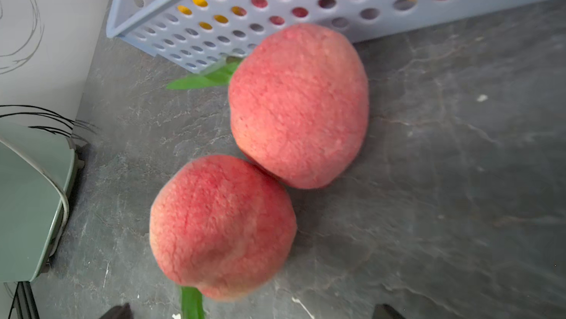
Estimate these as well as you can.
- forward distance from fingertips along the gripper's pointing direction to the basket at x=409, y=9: 7.0 centimeters
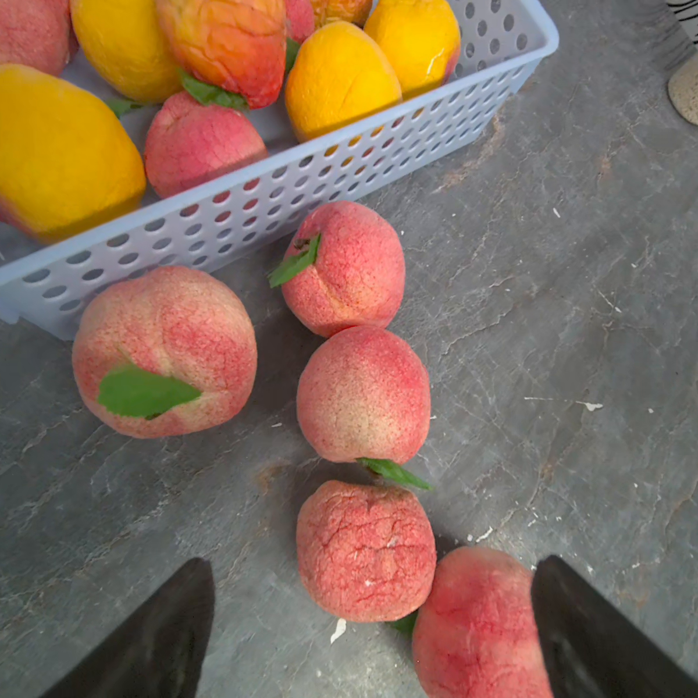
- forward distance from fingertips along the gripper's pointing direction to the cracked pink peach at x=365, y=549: 5.4 centimeters
